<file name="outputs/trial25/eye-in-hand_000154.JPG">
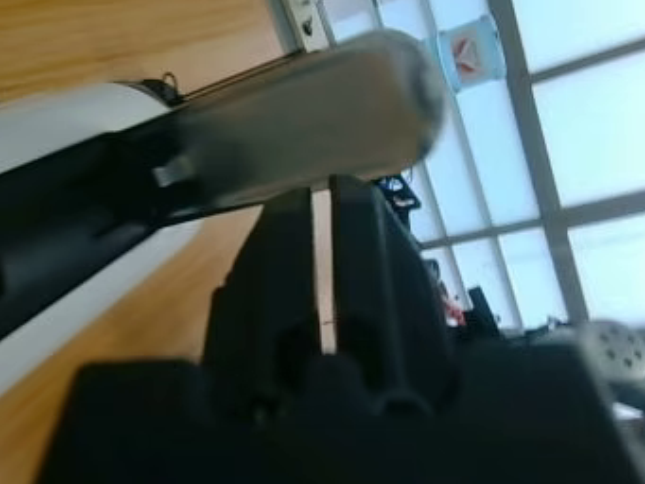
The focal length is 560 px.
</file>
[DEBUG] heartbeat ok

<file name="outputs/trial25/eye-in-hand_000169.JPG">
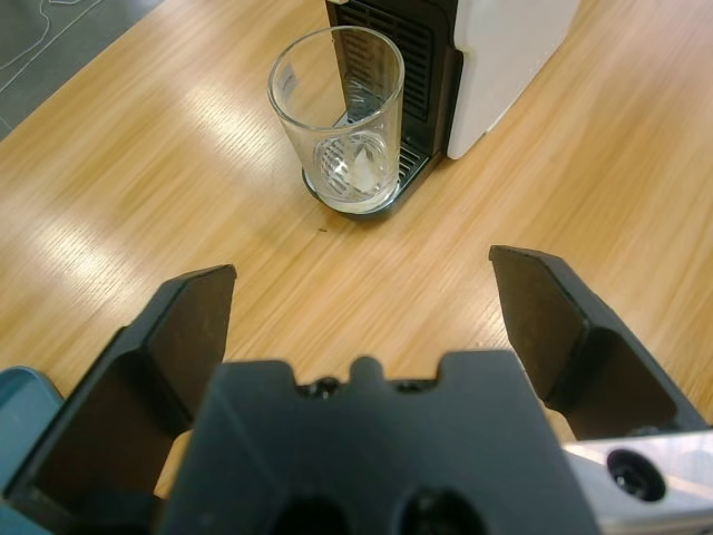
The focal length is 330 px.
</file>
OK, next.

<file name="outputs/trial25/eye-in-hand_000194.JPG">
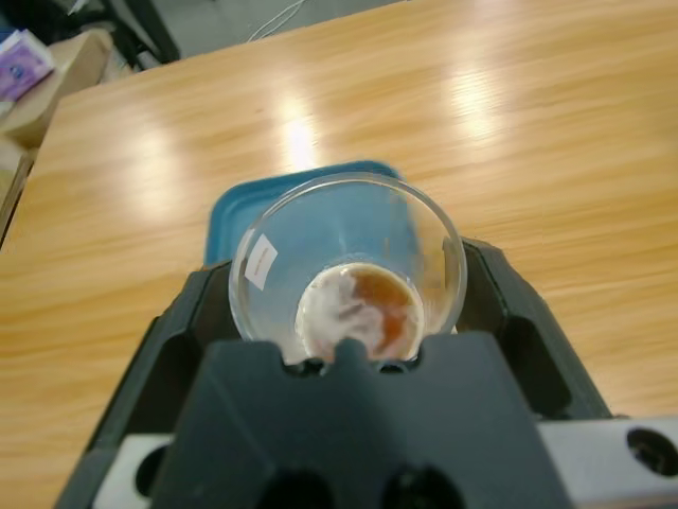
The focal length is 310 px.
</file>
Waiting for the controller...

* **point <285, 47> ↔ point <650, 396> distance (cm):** 47.0
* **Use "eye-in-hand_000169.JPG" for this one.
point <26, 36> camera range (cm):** 174.6
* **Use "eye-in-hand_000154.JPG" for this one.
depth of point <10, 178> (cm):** 20.0
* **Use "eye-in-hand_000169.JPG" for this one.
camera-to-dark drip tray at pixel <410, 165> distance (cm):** 24.9
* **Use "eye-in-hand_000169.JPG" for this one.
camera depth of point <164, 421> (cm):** 8.0
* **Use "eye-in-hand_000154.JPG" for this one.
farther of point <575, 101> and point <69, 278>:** point <575, 101>
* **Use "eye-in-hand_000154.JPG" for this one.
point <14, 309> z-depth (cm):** 18.6
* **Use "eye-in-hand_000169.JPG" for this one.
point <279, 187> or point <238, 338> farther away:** point <279, 187>
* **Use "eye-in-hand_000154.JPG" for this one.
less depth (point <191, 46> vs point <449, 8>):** point <191, 46>
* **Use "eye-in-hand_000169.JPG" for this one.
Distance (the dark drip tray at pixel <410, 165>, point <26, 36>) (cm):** 281.4
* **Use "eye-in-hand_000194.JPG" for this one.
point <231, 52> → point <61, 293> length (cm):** 33.7
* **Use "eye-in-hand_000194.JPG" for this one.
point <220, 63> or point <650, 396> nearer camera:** point <650, 396>
